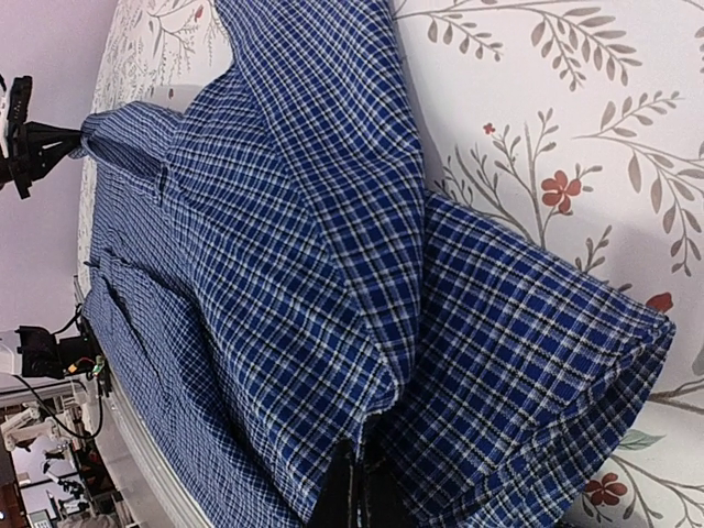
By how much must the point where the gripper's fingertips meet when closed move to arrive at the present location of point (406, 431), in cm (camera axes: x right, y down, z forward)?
(1.6, 0.3, 1.9)

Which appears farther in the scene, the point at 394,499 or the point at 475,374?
the point at 475,374

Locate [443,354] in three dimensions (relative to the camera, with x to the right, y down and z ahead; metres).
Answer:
(0.028, 0.029, 0.114)

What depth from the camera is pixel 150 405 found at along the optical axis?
0.312 metres

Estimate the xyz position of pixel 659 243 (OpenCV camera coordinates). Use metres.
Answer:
(0.091, -0.005, 0.086)

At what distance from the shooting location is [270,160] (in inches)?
6.72

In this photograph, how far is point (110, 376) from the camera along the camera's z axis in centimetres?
51.3

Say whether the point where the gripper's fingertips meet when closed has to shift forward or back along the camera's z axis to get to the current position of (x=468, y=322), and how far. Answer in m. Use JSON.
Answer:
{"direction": "forward", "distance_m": 0.018}

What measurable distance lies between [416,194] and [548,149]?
0.154 ft

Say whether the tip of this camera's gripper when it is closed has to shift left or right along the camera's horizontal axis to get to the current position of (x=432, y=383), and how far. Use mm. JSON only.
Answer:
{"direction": "right", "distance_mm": 24}

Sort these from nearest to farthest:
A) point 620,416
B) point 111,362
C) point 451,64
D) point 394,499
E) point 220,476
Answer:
point 394,499 → point 620,416 → point 451,64 → point 220,476 → point 111,362

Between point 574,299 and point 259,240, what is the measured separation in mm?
131

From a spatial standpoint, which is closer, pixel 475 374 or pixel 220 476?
pixel 475 374

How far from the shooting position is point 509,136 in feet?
0.374

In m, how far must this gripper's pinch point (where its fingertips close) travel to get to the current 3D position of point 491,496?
0.046

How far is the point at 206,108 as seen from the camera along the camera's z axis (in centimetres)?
21.2

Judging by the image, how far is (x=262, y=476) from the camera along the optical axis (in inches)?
7.96

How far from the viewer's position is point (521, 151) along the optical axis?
112 mm

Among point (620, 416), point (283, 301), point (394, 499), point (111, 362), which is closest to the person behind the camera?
point (394, 499)

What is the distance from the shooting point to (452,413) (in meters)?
0.108

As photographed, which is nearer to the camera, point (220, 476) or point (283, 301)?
point (283, 301)

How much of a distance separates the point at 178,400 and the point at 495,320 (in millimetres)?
262

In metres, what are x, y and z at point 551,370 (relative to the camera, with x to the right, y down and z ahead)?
(0.056, 0.031, 0.093)

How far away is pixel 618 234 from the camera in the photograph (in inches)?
3.71

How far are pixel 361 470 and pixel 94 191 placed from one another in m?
0.603

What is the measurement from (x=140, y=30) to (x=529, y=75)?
0.468 metres

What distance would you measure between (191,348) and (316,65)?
0.191 m
